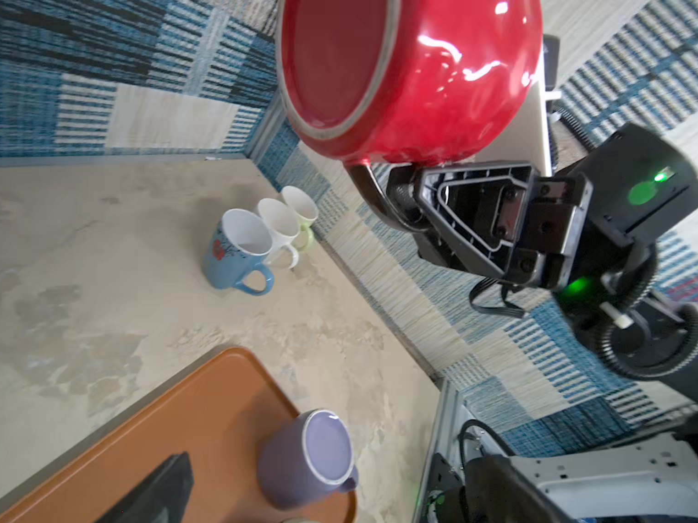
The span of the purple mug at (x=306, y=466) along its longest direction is 11 cm.
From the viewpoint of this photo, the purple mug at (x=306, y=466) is 32 cm away.
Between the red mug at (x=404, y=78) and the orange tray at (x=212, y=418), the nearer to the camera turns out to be the red mug.
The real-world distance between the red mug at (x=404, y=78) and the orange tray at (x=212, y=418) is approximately 39 cm.
